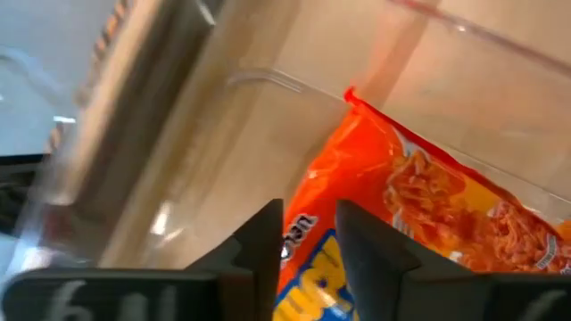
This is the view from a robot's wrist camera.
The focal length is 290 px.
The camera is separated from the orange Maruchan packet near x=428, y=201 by 109 mm.
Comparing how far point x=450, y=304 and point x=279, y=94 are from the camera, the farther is point x=279, y=94.
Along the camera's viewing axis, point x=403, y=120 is 141 mm out.
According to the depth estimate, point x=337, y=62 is 142 mm from the camera.
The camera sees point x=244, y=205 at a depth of 148 mm.
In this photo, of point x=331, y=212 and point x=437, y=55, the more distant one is point x=437, y=55.
